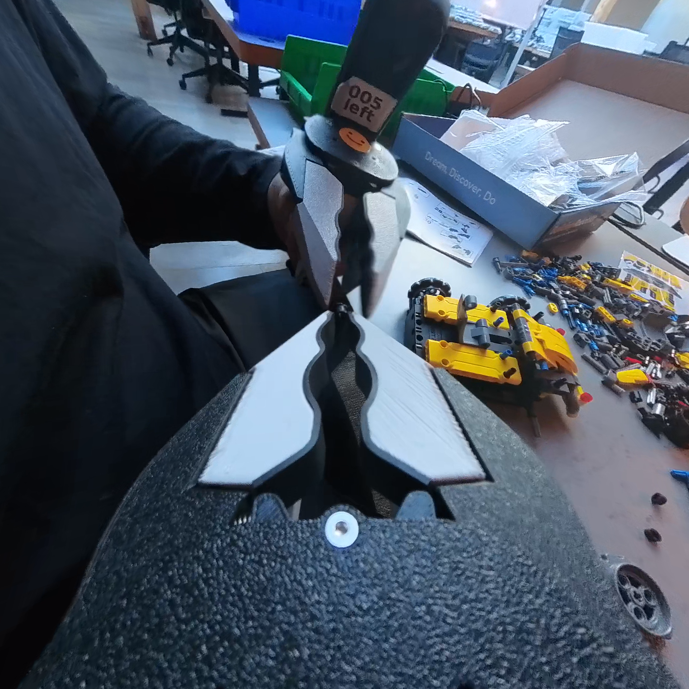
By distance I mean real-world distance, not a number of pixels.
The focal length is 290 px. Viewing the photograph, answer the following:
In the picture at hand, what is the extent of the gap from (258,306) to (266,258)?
107.8 cm

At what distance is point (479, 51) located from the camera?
284.2 cm

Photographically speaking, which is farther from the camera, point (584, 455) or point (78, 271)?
point (584, 455)

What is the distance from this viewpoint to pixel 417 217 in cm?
40.2

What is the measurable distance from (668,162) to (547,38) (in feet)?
18.107

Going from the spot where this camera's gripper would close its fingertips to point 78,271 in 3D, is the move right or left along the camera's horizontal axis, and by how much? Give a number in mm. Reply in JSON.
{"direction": "left", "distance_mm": 132}

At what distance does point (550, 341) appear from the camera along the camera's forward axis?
0.222m

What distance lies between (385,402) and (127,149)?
318 millimetres

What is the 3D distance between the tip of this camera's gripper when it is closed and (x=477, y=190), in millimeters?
397

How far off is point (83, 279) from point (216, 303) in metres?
0.209

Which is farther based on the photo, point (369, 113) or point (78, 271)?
point (369, 113)

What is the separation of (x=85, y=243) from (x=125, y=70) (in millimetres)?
3839

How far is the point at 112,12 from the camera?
361.6 cm

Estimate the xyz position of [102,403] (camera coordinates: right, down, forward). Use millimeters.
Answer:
(-115, 28, 138)

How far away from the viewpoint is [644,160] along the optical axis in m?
0.485

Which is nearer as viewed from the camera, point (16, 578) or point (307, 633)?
point (307, 633)

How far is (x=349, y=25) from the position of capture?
27.02 inches

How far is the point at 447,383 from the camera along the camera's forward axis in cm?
9.1

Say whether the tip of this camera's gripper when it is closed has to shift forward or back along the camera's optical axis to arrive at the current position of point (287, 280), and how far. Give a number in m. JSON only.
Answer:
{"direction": "forward", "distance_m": 0.259}

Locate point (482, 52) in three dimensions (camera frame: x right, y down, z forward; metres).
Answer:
(1.367, -2.889, 2.857)

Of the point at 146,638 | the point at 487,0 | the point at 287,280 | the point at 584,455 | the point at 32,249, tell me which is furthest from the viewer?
the point at 487,0

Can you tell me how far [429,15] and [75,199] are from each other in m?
0.210

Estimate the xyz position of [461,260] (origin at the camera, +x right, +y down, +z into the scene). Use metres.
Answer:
(0.147, -0.106, 0.363)

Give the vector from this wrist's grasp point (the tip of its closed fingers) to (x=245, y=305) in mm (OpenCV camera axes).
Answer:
(-122, -34, 207)

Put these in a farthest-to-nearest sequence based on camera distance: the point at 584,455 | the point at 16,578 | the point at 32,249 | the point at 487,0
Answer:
the point at 487,0
the point at 584,455
the point at 32,249
the point at 16,578

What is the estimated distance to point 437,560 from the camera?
1.88 inches

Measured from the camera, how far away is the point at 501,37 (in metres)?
2.741
